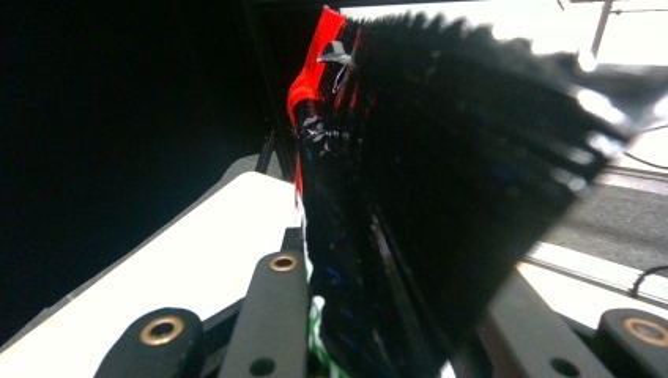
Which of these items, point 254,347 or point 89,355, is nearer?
point 254,347

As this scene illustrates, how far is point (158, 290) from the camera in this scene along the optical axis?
1.380 feet

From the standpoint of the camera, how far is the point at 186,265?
1.465ft

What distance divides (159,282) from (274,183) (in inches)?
8.67

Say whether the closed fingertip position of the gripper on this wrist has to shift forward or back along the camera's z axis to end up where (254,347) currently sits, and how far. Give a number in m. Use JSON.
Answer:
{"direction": "back", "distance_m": 0.057}

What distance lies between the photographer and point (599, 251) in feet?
3.362

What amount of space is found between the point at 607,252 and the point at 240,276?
3.638ft

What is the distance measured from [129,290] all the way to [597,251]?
47.78 inches

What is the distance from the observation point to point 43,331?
399 millimetres

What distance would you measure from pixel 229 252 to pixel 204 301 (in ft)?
0.243

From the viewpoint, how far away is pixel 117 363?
0.176 ft

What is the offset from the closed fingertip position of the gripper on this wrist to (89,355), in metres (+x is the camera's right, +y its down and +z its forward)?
(-0.271, 0.172, 0.252)

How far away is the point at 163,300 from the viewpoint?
40.8 centimetres

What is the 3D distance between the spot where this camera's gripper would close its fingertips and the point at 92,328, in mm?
429

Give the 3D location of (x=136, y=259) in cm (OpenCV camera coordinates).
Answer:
(-27.3, 9.8, 47.1)

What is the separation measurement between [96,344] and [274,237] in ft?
0.749

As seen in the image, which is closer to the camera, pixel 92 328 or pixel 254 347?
pixel 254 347

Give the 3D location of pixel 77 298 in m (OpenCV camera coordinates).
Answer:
(-0.325, 0.140, 0.432)

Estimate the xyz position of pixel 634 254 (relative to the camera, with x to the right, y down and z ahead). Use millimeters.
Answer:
(882, 193, 997)

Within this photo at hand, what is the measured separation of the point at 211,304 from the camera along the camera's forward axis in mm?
391

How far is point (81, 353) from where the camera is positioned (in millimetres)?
368

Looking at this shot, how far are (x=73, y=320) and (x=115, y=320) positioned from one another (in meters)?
0.058

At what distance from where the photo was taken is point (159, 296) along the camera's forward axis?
41.3 centimetres
